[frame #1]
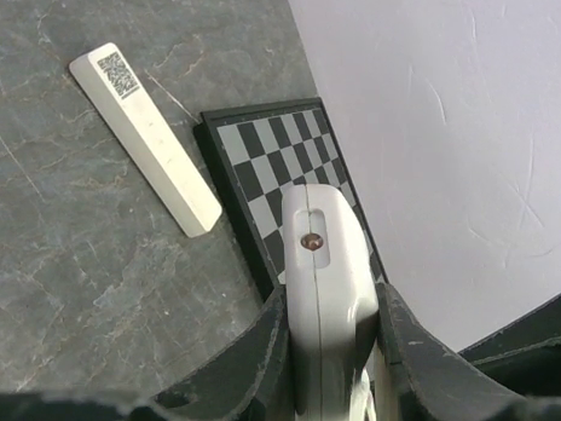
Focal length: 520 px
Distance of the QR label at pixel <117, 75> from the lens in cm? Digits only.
37.7
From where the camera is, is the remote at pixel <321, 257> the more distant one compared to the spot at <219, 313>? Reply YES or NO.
NO
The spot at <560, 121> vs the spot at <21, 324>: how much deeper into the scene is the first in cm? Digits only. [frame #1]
40.7
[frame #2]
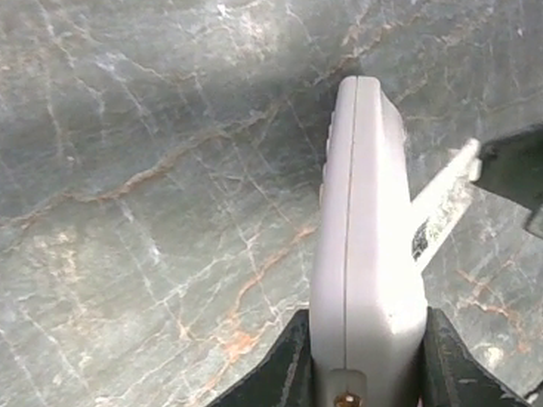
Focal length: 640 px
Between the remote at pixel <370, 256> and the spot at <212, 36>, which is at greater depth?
spot at <212, 36>
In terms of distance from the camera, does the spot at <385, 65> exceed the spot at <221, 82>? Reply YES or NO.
YES
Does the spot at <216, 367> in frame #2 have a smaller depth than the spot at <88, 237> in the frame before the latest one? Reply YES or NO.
YES
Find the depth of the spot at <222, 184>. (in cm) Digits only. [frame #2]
20.4
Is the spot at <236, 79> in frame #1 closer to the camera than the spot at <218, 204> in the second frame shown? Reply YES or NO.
NO
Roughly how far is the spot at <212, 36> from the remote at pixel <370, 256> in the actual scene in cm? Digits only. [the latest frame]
9.9
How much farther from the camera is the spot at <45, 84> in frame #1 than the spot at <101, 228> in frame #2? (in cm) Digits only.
16.6
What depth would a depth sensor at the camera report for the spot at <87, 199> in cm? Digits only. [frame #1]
34.9
